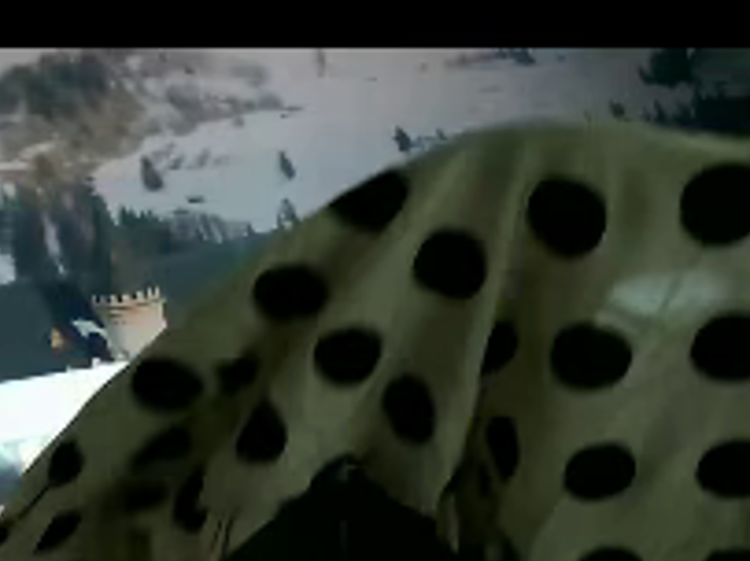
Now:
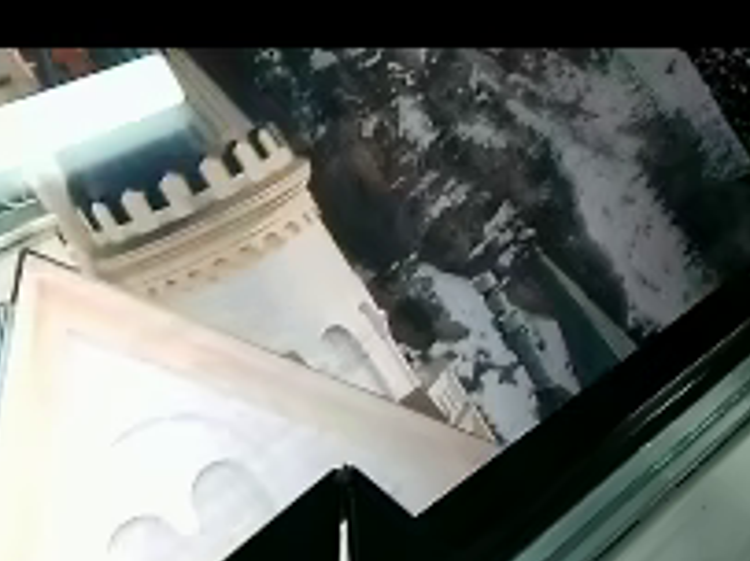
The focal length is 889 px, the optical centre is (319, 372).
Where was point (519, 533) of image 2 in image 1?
out of view
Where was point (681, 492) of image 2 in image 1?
out of view
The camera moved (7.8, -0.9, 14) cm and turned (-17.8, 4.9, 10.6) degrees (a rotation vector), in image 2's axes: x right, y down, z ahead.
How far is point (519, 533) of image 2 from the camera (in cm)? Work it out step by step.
In image 1: out of view, so can't triangulate
Depth ≈ 61.4 cm
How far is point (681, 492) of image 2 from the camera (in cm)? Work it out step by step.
In image 1: out of view, so can't triangulate
Depth ≈ 67.3 cm
